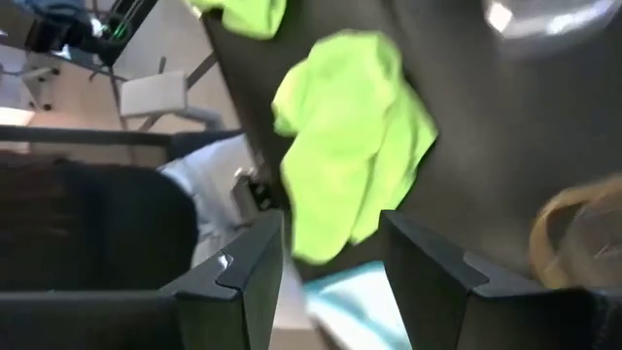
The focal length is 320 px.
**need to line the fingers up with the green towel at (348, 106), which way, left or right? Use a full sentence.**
The side of the gripper that the green towel at (348, 106) is on is the right.

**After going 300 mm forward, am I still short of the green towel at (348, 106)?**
No

